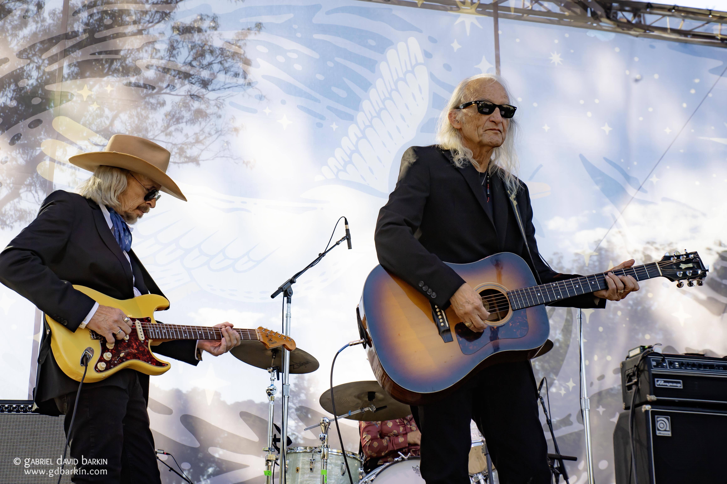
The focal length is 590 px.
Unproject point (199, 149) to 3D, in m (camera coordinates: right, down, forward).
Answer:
(-1.56, -0.88, 5.58)

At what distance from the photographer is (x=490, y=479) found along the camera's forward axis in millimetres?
3752

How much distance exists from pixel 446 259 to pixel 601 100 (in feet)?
15.0

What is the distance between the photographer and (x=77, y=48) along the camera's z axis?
18.5 ft

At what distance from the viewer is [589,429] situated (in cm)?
401

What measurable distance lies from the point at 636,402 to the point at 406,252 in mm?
2343

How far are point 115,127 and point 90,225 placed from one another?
120 inches

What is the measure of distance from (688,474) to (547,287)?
181cm

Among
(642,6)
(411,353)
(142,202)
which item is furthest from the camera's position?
(642,6)

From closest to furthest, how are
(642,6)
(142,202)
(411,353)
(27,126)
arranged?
(411,353) → (142,202) → (27,126) → (642,6)

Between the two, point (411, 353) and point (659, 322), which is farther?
point (659, 322)

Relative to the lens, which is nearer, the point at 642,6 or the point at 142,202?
the point at 142,202

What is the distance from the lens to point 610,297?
8.65ft

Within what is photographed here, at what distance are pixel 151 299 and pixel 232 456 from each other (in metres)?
2.46

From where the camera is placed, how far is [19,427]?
12.2 ft

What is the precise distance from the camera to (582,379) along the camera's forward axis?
4086 millimetres

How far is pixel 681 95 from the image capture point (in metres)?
6.33

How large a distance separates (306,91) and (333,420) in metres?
3.17

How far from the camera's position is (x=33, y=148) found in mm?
5359

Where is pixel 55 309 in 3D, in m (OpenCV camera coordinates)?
(-1.30, 0.28, 2.47)

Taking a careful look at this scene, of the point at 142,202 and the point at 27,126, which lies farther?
the point at 27,126

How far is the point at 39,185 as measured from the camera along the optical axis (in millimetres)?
5305

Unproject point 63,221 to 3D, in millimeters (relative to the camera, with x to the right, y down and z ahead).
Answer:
(-1378, -92, 2697)
